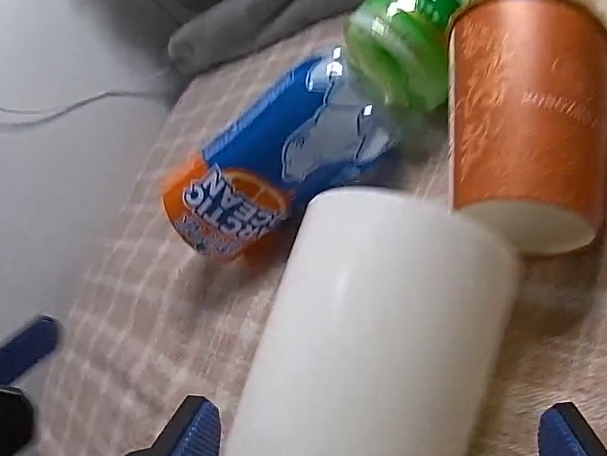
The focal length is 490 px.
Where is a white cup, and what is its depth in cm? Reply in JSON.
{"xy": [378, 346], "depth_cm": 11.5}
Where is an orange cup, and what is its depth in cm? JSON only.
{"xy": [532, 56], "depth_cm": 13.7}
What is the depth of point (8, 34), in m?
0.368
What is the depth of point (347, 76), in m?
0.199
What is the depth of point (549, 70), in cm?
13.3
